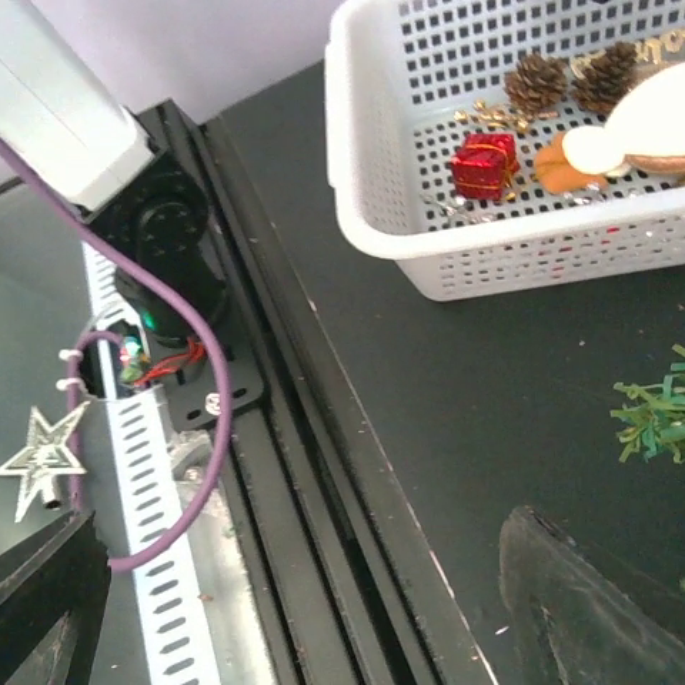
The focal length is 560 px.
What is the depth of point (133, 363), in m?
0.41
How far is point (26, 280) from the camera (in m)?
0.53
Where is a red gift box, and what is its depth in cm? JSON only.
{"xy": [485, 164], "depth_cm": 37.7}
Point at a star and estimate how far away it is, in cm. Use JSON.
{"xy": [44, 457], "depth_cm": 40.7}
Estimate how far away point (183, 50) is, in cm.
57.6
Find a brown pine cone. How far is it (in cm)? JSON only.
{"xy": [610, 74], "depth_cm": 39.2}
